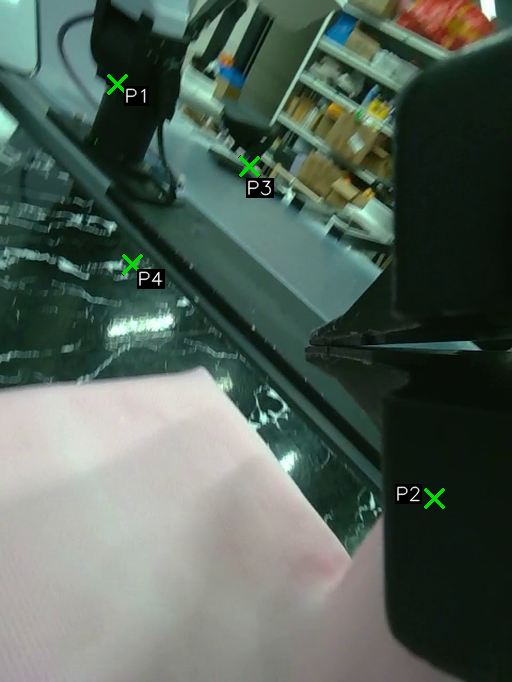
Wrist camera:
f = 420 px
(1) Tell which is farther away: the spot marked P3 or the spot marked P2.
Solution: spot marked P3
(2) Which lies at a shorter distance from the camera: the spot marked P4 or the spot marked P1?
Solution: spot marked P4
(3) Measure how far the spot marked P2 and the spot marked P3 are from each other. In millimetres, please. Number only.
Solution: 955
